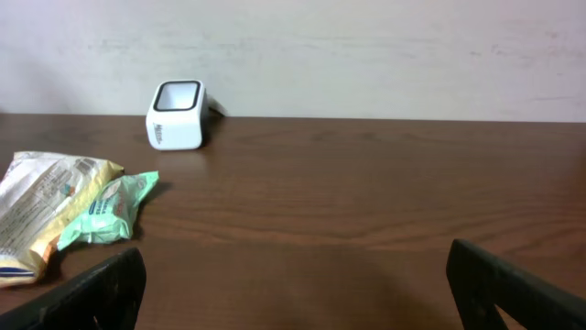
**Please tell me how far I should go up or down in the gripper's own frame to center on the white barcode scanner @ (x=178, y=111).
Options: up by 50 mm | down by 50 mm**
down by 50 mm

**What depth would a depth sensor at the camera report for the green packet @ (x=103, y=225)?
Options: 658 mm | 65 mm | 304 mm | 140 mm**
304 mm

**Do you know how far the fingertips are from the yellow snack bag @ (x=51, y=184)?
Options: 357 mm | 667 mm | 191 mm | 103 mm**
357 mm

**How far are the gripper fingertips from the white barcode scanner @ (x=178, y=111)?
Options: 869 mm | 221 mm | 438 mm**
438 mm

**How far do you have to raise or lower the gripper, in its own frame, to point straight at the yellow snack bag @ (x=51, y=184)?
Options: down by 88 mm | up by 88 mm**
down by 88 mm

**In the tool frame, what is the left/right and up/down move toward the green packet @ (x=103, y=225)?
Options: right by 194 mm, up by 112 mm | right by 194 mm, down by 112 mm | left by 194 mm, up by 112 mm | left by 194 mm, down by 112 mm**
left by 194 mm, down by 112 mm

